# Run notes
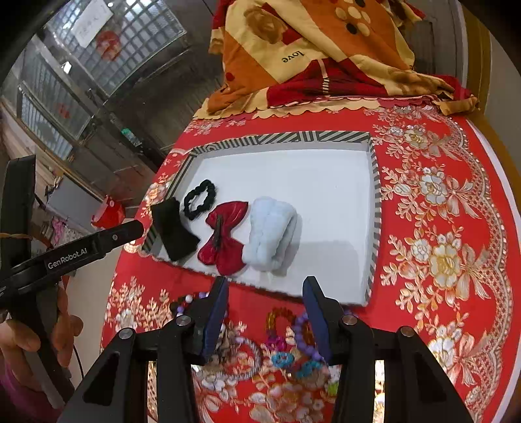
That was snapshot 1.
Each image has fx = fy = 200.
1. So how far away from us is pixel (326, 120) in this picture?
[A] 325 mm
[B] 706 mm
A
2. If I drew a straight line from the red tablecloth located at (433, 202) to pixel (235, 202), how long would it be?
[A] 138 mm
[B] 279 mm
B
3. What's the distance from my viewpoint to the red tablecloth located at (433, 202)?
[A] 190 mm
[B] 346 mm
A
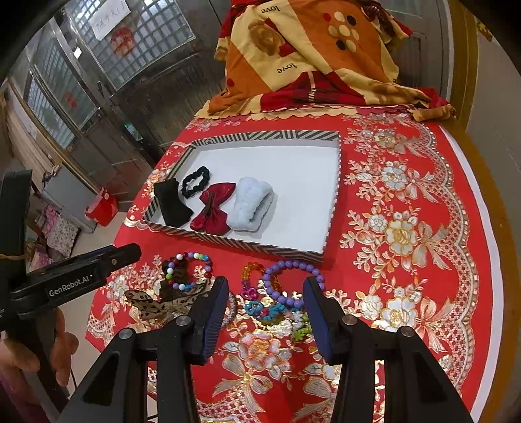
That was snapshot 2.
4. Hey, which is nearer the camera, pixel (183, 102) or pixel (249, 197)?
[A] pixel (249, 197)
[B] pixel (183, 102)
A
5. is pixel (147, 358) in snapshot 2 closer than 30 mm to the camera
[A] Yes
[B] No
B
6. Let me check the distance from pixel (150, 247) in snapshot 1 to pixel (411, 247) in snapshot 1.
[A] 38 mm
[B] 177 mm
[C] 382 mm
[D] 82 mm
C
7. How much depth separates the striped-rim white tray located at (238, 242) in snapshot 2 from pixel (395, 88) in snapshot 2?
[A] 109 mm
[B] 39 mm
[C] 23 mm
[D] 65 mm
D
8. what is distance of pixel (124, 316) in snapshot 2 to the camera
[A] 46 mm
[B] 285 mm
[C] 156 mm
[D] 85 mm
B
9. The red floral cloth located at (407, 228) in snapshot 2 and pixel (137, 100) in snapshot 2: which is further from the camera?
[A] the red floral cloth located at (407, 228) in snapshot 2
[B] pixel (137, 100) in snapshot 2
B
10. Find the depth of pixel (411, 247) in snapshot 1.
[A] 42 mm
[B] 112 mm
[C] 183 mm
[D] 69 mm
C
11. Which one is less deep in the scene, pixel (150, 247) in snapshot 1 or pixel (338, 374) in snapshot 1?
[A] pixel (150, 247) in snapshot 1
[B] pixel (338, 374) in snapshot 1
B
